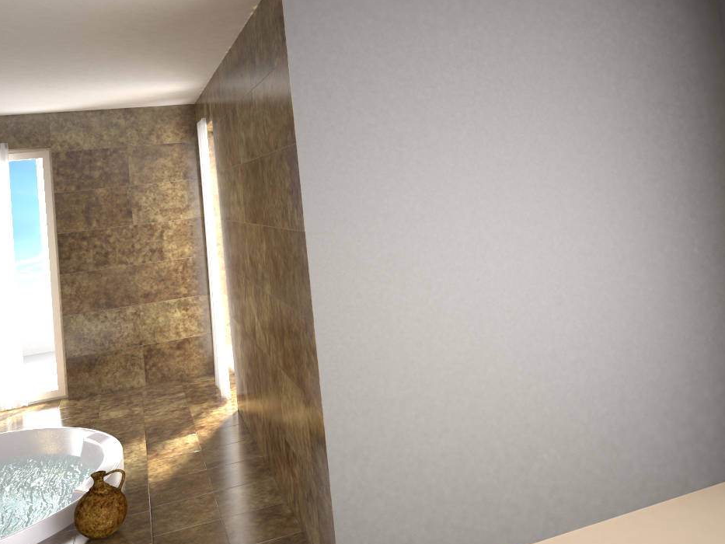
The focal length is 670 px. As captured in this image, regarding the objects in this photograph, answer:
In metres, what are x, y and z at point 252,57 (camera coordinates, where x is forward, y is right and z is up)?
(3.31, -0.57, 1.09)

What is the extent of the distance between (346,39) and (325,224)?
0.78 m

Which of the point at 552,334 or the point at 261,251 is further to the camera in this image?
the point at 261,251

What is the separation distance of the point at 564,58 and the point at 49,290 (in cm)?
720

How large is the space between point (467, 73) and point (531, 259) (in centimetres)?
88

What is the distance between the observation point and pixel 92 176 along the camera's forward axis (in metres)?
5.95

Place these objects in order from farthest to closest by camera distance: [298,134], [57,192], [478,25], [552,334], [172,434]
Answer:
[57,192] → [172,434] → [552,334] → [478,25] → [298,134]

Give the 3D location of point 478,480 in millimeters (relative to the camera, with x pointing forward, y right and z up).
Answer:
(3063, 483, -848)

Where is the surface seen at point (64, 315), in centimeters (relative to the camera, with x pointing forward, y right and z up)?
(601, -258, -36)

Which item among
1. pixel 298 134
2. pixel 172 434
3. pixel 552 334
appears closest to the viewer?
pixel 298 134

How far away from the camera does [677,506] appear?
334 centimetres

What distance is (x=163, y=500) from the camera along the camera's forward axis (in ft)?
13.0

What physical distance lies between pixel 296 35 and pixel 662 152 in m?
1.90

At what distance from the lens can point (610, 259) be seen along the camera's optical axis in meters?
3.21

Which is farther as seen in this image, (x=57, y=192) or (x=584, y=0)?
(x=57, y=192)

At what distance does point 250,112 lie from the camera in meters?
3.53

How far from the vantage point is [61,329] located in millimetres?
6133

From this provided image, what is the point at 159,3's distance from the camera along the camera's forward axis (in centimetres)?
285

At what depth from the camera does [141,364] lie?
6270 mm

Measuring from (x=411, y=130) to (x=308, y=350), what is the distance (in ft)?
3.32

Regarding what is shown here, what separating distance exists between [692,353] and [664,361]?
6.9 inches

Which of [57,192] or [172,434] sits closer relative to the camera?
[172,434]

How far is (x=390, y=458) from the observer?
2.92 metres
